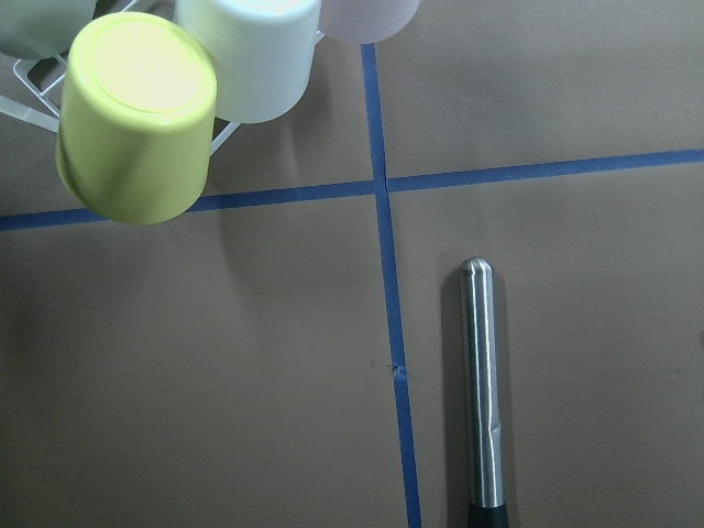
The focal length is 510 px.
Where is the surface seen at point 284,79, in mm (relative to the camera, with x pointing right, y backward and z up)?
(-33, -245, 90)

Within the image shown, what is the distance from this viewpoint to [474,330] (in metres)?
0.353

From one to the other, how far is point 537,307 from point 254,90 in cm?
24.8

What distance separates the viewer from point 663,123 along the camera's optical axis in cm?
36.9

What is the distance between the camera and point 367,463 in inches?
14.60

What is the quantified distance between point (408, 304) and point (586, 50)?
221mm

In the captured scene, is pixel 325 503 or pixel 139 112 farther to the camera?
pixel 325 503

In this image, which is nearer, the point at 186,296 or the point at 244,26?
the point at 244,26

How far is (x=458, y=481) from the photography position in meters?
0.375

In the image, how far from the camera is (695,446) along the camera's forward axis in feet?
1.253

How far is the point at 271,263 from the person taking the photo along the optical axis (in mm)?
361

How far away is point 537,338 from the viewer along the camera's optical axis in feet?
1.222

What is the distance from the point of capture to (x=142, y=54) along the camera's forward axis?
20.6 centimetres

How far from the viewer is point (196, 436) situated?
0.364m

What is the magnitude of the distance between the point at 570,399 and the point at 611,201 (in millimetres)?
147

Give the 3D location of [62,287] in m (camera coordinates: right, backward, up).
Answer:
(-0.201, -0.355, -0.014)

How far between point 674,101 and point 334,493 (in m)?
0.376

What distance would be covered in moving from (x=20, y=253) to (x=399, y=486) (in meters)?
0.314

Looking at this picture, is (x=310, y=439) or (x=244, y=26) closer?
(x=244, y=26)

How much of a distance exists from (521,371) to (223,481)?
22.9 centimetres

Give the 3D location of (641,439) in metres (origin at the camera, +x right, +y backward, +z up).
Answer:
(0.215, -0.380, -0.128)
